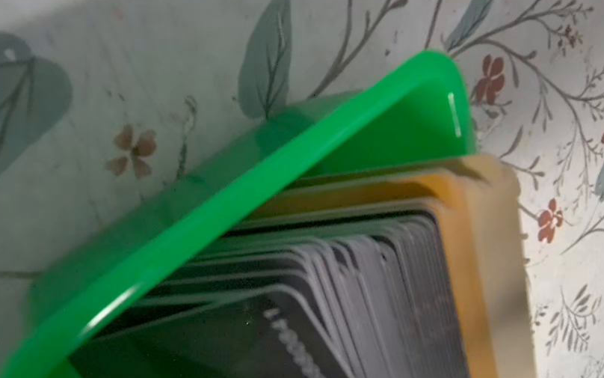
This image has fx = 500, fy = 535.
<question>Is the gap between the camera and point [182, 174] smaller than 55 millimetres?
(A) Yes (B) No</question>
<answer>B</answer>
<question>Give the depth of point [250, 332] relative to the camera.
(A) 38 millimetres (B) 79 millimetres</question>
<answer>B</answer>
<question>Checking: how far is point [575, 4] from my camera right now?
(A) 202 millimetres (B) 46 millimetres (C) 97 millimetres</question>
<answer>A</answer>
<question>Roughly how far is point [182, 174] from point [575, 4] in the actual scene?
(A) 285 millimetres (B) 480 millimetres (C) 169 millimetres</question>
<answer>C</answer>
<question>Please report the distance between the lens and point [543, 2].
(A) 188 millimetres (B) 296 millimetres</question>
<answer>A</answer>
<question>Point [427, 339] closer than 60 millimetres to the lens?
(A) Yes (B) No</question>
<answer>B</answer>
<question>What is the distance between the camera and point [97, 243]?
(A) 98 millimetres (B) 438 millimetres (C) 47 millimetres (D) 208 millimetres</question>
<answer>A</answer>
